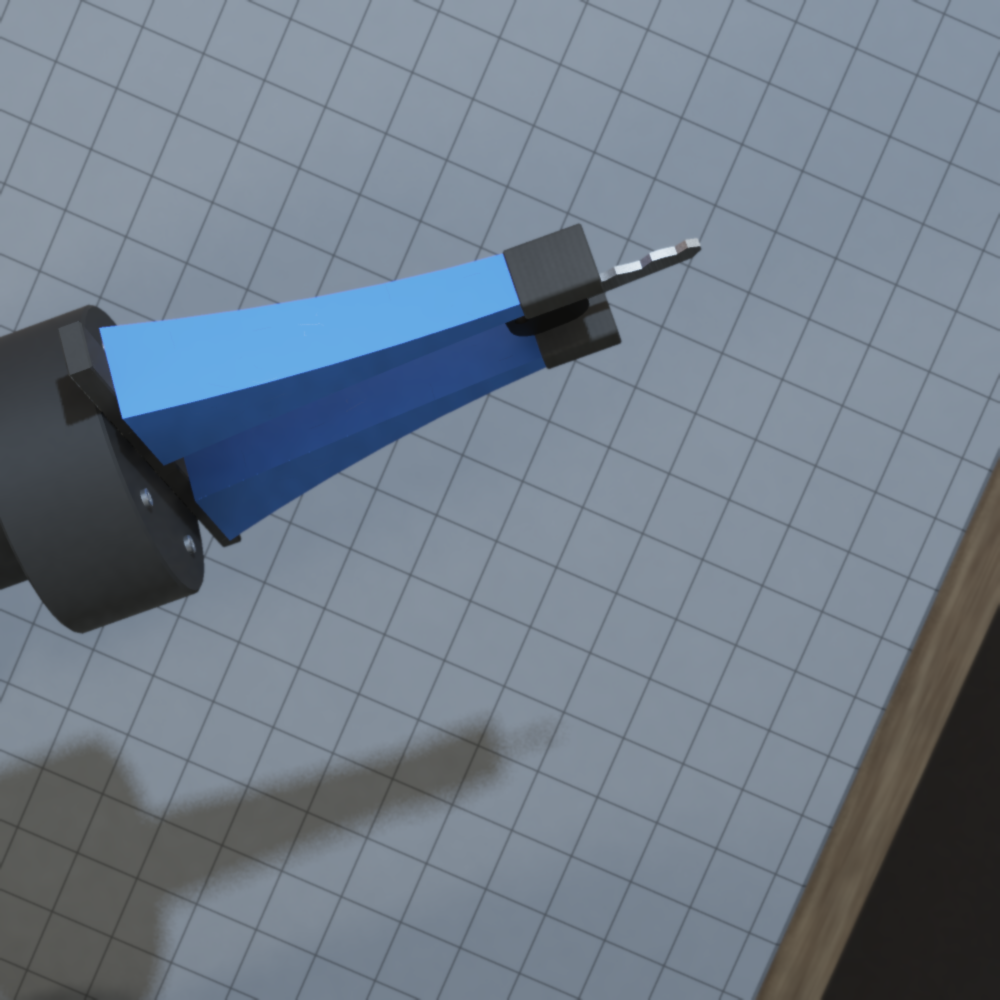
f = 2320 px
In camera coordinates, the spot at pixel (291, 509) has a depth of 87.2 centimetres.
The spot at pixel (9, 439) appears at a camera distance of 55.9 centimetres.
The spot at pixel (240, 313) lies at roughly 56.7 centimetres from the camera.
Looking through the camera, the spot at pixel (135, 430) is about 55.8 centimetres away.
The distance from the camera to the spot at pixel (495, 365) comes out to 59.9 centimetres.
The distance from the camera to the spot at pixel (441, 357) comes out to 60.3 centimetres.
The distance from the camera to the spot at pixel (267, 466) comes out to 60.1 centimetres.
